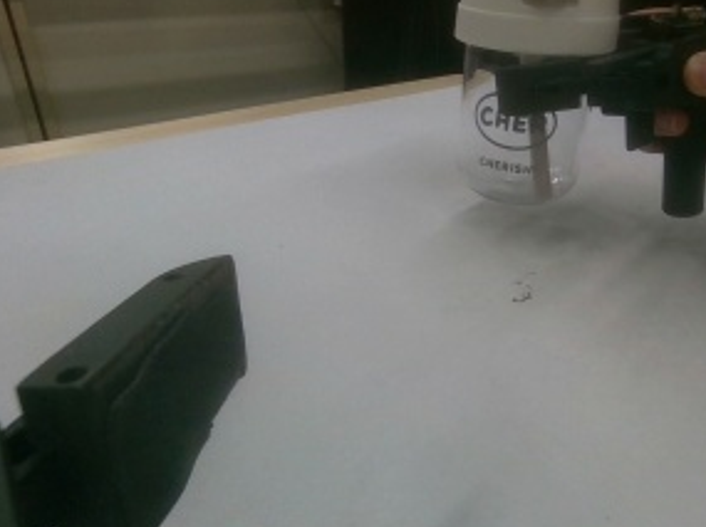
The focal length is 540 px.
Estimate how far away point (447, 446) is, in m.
0.185
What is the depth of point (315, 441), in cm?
18.3
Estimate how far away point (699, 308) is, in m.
0.272
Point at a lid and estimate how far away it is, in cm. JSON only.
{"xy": [523, 13], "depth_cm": 24.4}
